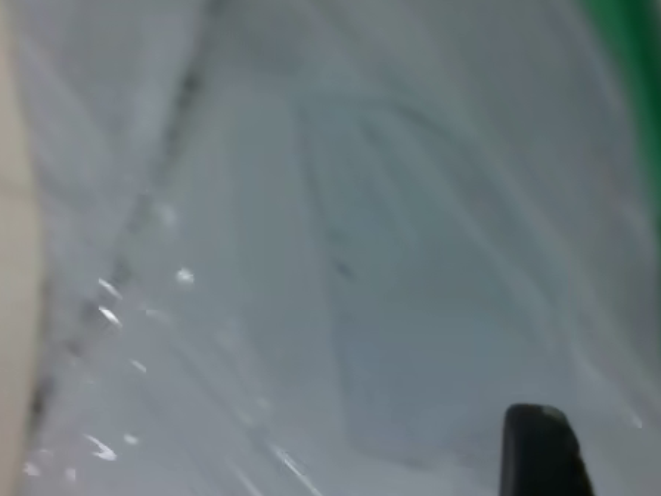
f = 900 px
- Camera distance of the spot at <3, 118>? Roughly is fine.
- 31 cm
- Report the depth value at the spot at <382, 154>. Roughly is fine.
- 29 cm
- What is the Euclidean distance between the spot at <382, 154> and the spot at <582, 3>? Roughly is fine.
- 9 cm
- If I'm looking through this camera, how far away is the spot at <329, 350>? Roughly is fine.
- 28 cm
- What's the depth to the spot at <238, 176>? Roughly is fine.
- 30 cm
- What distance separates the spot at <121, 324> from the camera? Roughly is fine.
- 29 cm
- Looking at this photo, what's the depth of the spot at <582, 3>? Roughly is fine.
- 30 cm
